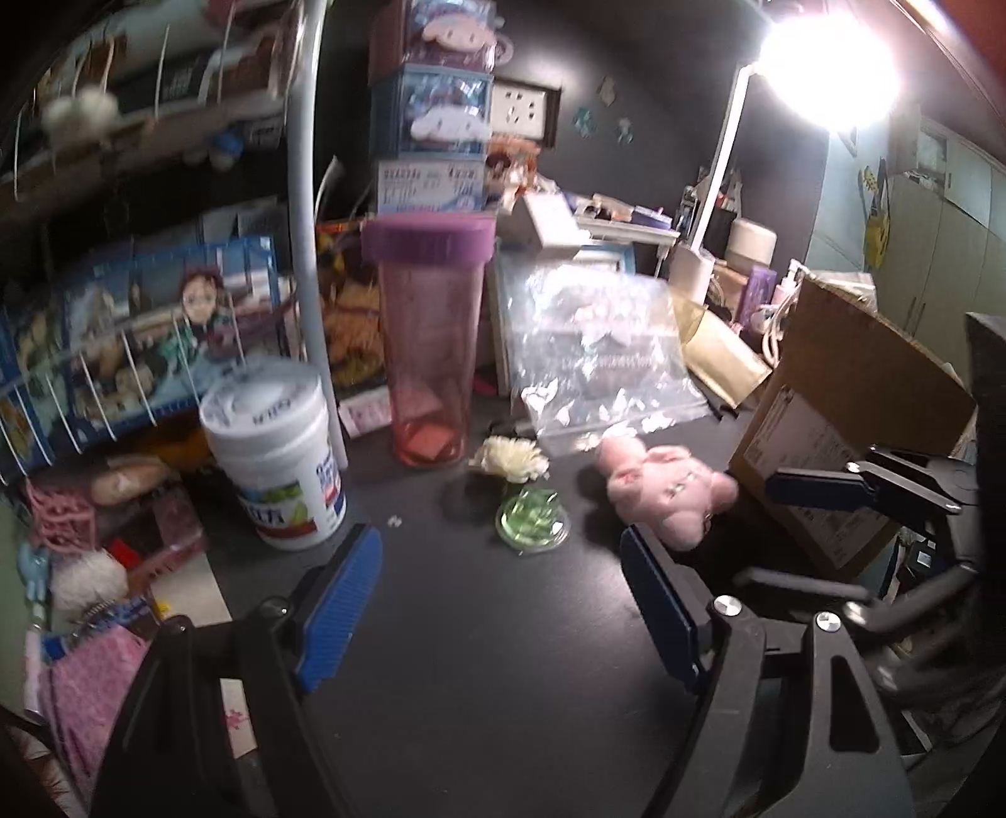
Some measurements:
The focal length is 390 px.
- Not the length, the width: how wide is the white flower?
- 1.8 inches
- Work out whether the white flower or the white rack pole is the more distant one.
- the white flower
- What's the distance from my viewpoint to the dark worktop?
- 7.0 inches
